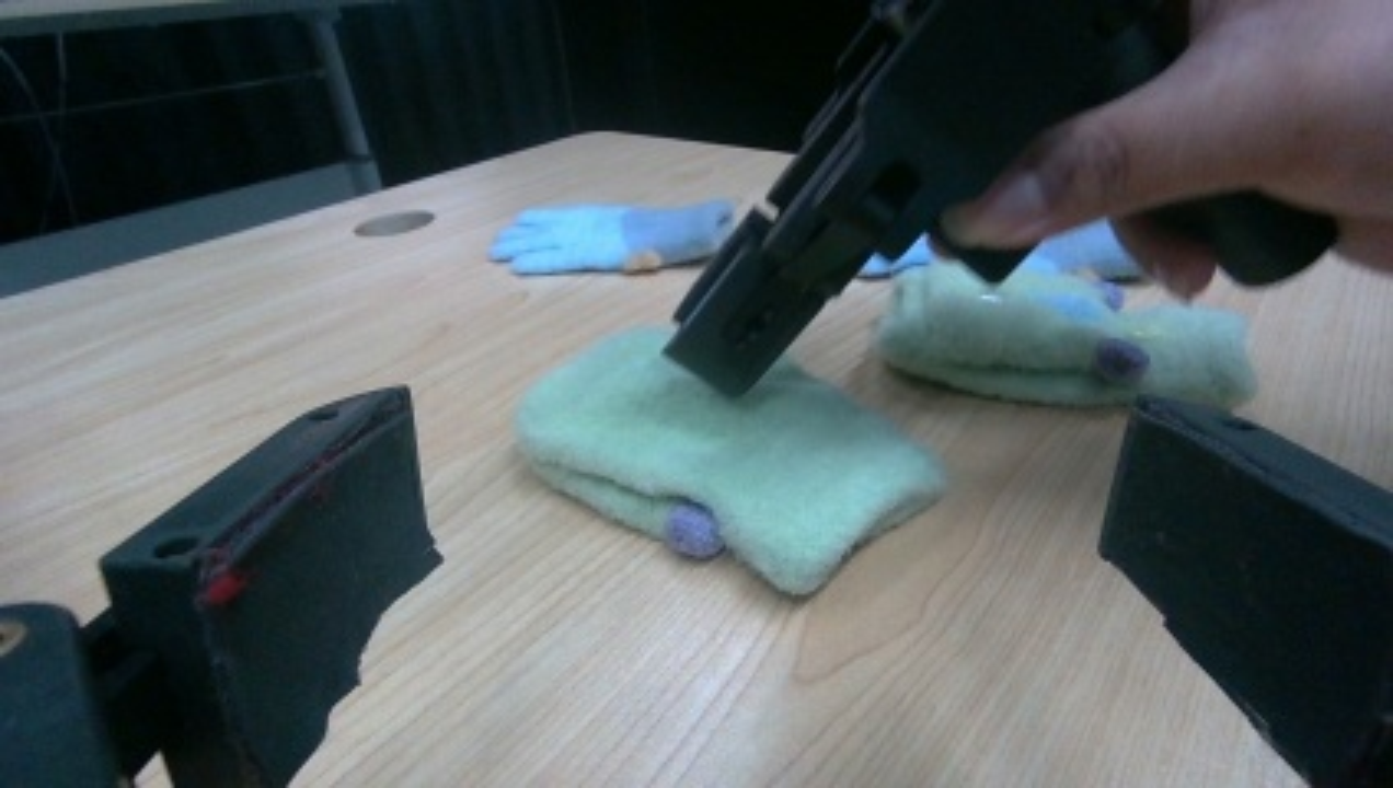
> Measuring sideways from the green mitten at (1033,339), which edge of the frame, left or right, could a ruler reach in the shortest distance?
right
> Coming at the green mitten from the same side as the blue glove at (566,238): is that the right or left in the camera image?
left
